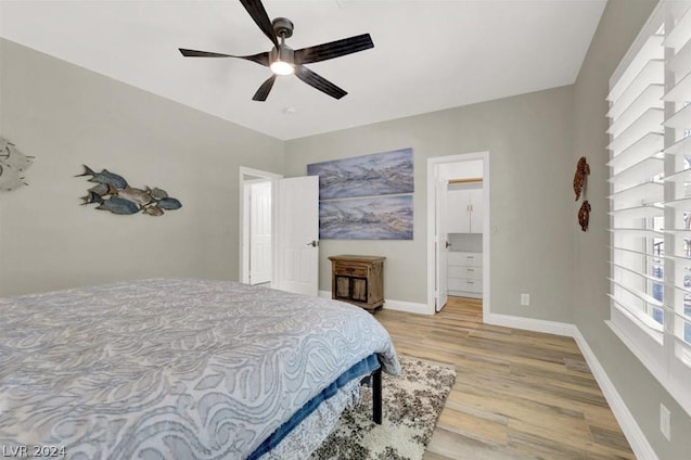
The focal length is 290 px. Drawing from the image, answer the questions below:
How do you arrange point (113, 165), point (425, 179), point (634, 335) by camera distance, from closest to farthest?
point (634, 335)
point (113, 165)
point (425, 179)

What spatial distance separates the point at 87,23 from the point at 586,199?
167 inches

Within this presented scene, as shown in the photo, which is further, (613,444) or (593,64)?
(593,64)

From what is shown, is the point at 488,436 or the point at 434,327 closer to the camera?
the point at 488,436

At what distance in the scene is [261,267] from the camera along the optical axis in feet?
20.8

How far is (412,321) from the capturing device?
363cm

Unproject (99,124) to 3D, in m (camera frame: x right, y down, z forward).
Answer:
(-2.41, -1.04, 2.88)

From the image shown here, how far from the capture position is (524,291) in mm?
3344

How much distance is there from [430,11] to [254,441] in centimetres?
260

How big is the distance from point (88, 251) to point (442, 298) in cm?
420

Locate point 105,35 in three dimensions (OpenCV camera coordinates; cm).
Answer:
(-190, -154, 233)

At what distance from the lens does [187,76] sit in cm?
294

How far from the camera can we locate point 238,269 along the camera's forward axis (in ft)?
13.9

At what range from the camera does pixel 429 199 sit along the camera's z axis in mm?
3874

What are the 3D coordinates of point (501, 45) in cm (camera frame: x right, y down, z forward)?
(130, -154, 244)

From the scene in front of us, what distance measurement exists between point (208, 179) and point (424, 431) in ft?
11.9

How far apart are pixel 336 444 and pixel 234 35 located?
113 inches

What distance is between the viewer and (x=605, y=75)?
205cm

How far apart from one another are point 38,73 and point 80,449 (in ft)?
10.9

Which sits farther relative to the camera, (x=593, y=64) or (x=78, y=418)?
(x=593, y=64)

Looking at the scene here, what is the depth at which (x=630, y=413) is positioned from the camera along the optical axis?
1.59 meters

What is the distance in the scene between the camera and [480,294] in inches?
193

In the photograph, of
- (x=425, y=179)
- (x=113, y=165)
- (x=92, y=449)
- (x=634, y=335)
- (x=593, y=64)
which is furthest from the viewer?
(x=425, y=179)
